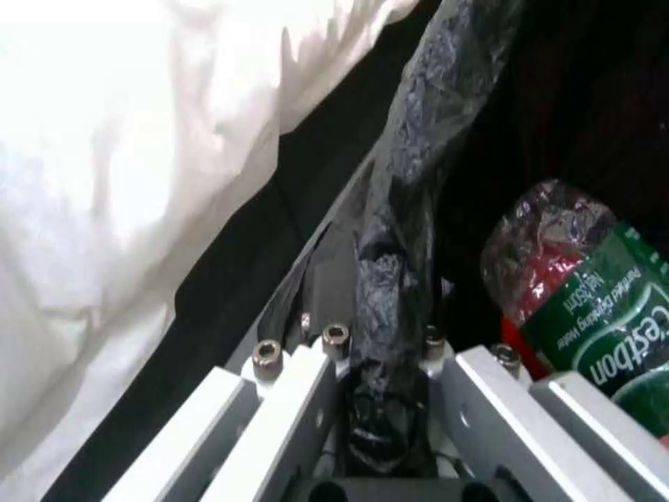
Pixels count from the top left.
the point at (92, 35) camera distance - 220 mm
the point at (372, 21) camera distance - 452 mm
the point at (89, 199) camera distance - 216 mm
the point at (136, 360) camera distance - 263 mm
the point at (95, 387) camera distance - 250 mm
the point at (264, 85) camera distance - 305 mm
